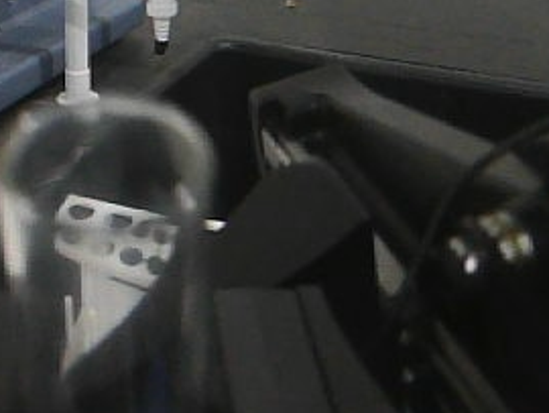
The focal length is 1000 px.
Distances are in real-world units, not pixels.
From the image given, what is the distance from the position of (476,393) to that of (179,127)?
114 millimetres

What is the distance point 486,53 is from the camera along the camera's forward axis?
3.965ft

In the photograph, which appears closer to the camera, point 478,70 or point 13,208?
point 13,208

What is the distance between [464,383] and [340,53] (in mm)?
1021

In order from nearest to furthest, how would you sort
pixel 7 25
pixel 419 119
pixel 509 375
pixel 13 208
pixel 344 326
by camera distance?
pixel 13 208 < pixel 509 375 < pixel 419 119 < pixel 344 326 < pixel 7 25

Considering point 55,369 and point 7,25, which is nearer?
point 55,369

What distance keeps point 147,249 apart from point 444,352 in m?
0.115

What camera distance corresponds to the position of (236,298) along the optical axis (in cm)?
11.1

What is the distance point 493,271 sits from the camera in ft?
0.595

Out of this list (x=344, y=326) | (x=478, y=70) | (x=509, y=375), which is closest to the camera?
(x=509, y=375)

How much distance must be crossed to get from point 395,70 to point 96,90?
0.335 m

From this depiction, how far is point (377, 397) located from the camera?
9.9cm

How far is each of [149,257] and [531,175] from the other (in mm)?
107

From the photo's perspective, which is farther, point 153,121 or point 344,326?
point 344,326

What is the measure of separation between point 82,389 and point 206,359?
0.012 metres

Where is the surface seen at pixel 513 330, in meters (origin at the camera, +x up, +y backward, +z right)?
(-0.021, -0.182, 0.040)

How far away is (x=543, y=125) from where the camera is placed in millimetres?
196

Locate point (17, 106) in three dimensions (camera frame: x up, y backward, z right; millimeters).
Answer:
(98, -985, -258)

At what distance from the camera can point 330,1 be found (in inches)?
54.02

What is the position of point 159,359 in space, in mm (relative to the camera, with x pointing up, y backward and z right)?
(-14, -94, -11)

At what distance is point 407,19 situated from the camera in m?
1.314

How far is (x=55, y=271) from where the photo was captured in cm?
9.1

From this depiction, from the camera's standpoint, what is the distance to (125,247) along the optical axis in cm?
9.3
